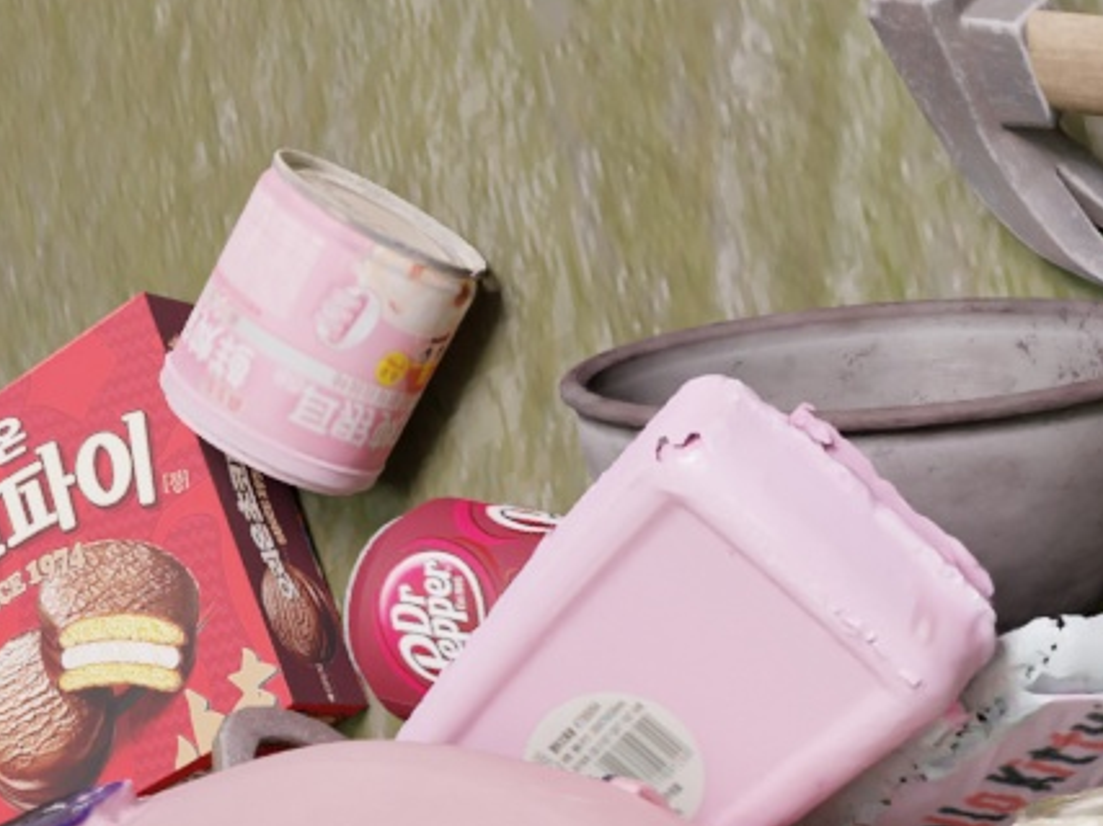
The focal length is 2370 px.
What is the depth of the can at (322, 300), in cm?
66.9
